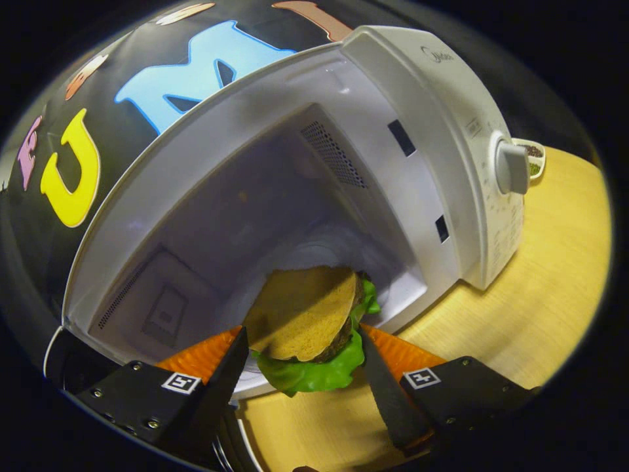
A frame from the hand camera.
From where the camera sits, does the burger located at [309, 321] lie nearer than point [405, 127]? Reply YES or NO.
NO.
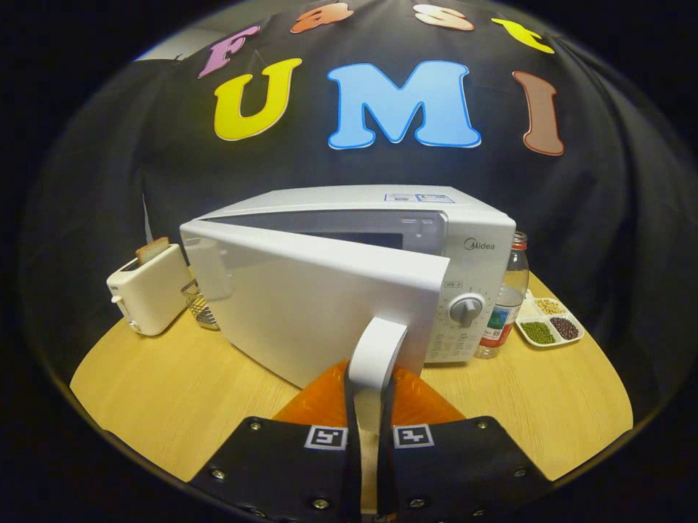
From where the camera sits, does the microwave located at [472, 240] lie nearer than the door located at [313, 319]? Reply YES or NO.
NO.
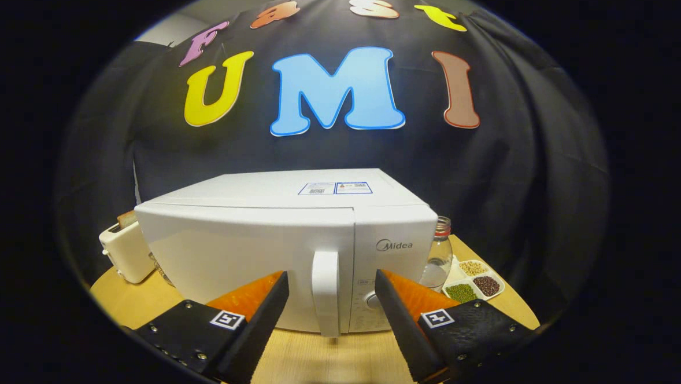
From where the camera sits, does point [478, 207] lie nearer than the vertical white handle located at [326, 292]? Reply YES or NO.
NO.
